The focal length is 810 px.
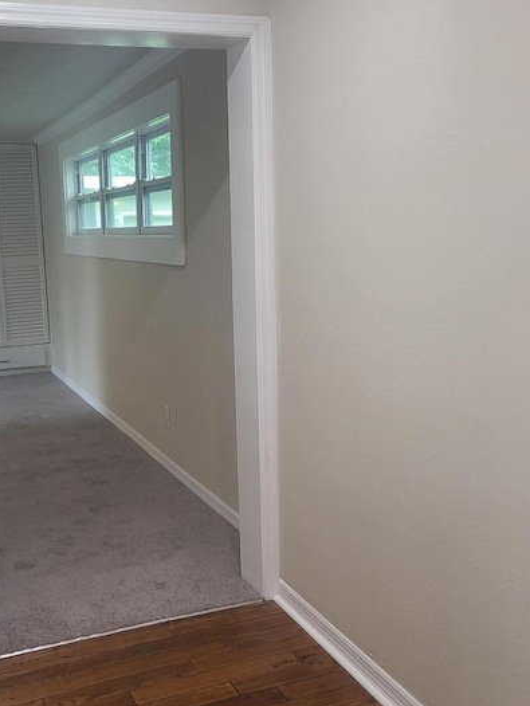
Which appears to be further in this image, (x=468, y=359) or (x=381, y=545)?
(x=381, y=545)

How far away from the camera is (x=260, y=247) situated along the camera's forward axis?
2.84 meters

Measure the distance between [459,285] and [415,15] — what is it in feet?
2.24

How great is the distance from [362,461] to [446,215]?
798 mm

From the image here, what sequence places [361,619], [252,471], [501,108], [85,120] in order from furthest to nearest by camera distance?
[85,120]
[252,471]
[361,619]
[501,108]

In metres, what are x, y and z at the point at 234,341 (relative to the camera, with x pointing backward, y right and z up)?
(-3.27, -0.13, 0.05)

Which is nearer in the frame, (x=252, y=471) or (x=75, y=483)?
(x=252, y=471)

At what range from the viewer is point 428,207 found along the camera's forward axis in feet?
6.68

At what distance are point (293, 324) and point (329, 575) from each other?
844mm

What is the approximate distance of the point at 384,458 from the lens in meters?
2.31

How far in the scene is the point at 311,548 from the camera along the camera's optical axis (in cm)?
278

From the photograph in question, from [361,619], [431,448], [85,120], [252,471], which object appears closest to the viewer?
[431,448]

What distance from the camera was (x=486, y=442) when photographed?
6.25 feet

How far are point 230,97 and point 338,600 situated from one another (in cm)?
178

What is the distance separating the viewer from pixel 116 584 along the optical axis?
3155 millimetres

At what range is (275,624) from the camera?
2864 millimetres

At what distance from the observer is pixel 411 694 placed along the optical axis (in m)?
2.26

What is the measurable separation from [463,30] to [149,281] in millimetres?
3104

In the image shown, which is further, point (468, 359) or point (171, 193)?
point (171, 193)

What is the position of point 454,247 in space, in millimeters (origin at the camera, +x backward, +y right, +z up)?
(-1957, 446, 249)

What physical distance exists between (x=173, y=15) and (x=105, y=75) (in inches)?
94.1

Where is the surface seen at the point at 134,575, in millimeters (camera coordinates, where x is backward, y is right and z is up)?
(-3238, -528, -901)

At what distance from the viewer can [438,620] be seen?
2126 mm
